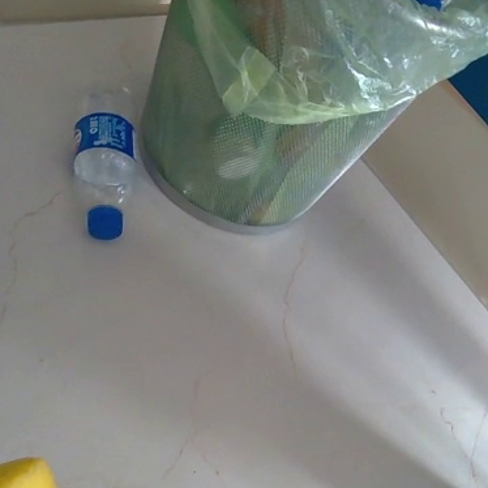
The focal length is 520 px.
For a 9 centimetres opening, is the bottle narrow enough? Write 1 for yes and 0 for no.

1

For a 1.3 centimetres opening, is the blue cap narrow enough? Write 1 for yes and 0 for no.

0

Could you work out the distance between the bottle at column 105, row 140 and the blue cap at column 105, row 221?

Just about 7.5 centimetres.

